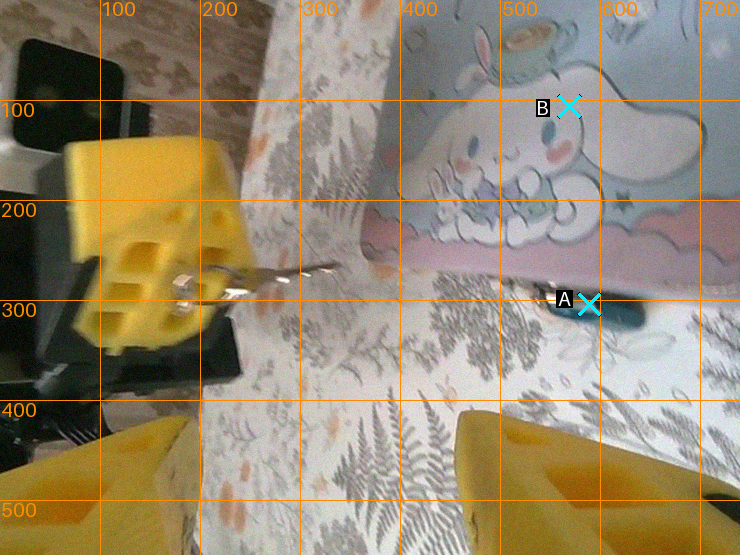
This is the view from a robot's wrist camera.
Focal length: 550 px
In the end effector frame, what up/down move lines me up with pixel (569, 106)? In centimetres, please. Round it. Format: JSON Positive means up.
{"up_cm": 4}
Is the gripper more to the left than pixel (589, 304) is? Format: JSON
{"result": true}
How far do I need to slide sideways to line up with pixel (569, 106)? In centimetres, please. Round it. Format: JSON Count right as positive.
{"right_cm": 8}
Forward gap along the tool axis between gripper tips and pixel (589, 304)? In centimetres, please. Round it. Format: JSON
{"result_cm": 10}
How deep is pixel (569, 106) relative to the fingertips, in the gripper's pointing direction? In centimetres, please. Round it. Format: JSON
{"result_cm": 10}
